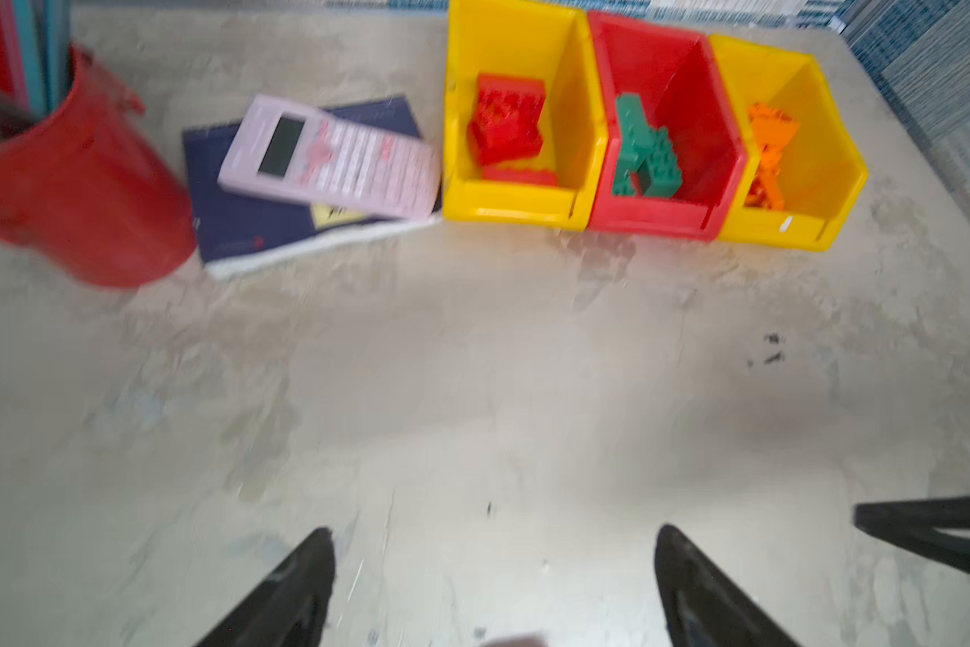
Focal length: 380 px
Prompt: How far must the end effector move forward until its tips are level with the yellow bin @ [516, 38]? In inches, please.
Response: Approx. 13.7 in.

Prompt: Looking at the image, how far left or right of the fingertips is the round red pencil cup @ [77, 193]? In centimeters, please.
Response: Around 21.5 cm left.

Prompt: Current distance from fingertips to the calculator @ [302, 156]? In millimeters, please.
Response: Roughly 300 mm.

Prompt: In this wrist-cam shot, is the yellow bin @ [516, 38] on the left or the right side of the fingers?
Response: Confirmed: right.

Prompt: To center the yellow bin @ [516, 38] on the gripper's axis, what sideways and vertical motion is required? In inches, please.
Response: You'd move 1.0 in right and 6.0 in up.

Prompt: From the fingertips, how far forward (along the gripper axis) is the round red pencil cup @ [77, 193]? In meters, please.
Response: It's 0.147 m.

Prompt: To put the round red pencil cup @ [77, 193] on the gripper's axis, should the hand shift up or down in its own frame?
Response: Shift up.

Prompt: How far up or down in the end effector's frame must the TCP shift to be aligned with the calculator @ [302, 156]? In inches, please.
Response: Go 2.6 in up.

